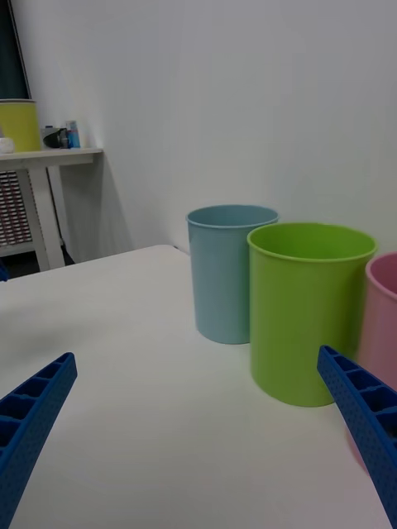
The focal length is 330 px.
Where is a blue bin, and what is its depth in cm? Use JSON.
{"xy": [218, 243], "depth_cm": 51.0}
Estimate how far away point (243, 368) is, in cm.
52.4
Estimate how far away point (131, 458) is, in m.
0.385
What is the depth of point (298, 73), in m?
0.557
